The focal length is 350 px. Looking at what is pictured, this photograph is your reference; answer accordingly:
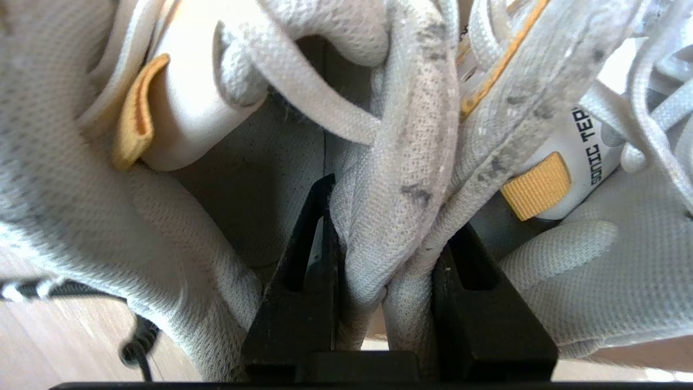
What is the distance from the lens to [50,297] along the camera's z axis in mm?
465

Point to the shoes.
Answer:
[400,179]
